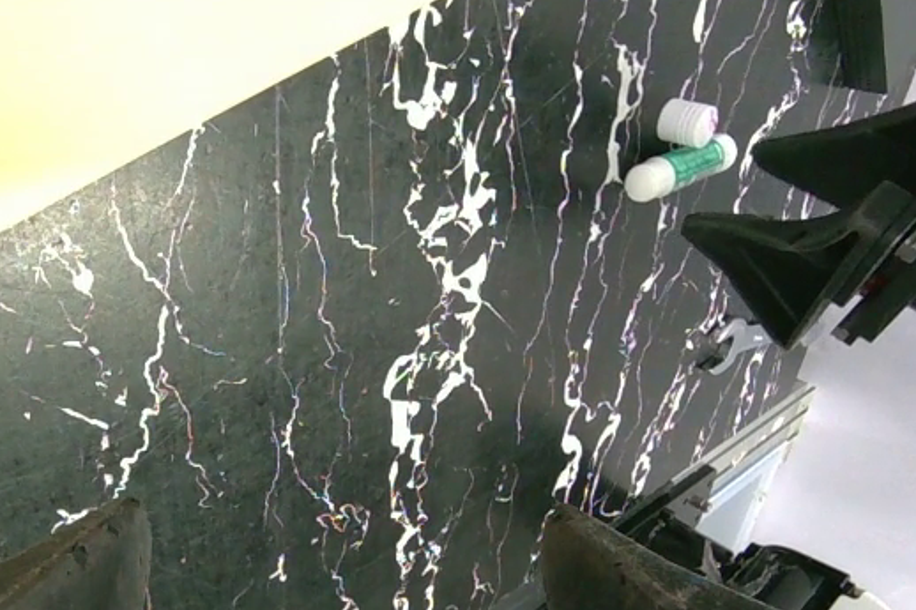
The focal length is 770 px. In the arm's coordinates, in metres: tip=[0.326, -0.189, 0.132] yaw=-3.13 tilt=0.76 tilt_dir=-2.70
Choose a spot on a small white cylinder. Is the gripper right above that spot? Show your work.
Small white cylinder: at (688, 119)
Spot straight below the gripper: (85, 314)
Offset right in the picture ≈ 0.300 m
Offset up in the picture ≈ 0.017 m
Picture right, in the arm's axes = (cos(yaw), sin(yaw)) = (cos(-3.13), sin(-3.13)) = (-1.000, -0.012)
Picture up, in the arm's axes = (-sin(yaw), cos(yaw)) = (0.012, -1.000)
Move = offset right × picture right + offset up × picture up = 0.300 × (-1.000, -0.012) + 0.017 × (0.012, -1.000) = (-0.300, -0.021) m
Goal = tip + move = (0.326, -0.189) + (-0.300, -0.021) = (0.026, -0.210) m
Distance to move = √((-0.300)² + (-0.021)²) = 0.301 m
Lined up (within 0.02 m)? 0.301 ≥ 0.02, so no
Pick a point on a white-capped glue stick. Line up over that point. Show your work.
White-capped glue stick: at (678, 168)
Spot straight below the gripper: (85, 314)
Offset right in the picture ≈ 0.293 m
Offset up in the picture ≈ -0.005 m, ignoring height (the point only appears above the landing spot because of the viewpoint)
Picture right, in the arm's axes = (cos(yaw), sin(yaw)) = (cos(-3.13), sin(-3.13)) = (-1.000, -0.012)
Picture up, in the arm's axes = (-sin(yaw), cos(yaw)) = (0.012, -1.000)
Move = offset right × picture right + offset up × picture up = 0.293 × (-1.000, -0.012) + (-0.005) × (0.012, -1.000) = (-0.293, 0.001) m
Goal = tip + move = (0.326, -0.189) + (-0.293, 0.001) = (0.033, -0.188) m
Distance to move = √((-0.293)² + 0.001²) = 0.293 m
Lined up before moving (within 0.02 m)? 0.293 ≥ 0.02, so no
